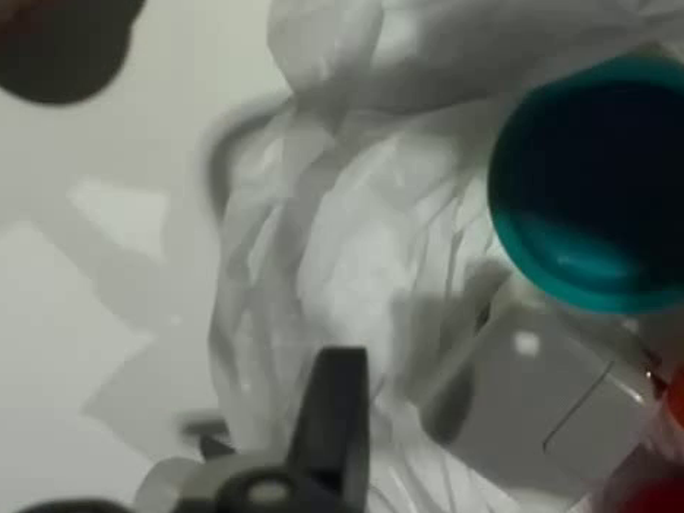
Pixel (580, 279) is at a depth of 21 cm.
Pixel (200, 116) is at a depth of 27 cm.
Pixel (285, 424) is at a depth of 27 cm.
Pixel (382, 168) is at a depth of 24 cm.
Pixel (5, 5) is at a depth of 24 cm.
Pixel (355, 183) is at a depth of 24 cm.
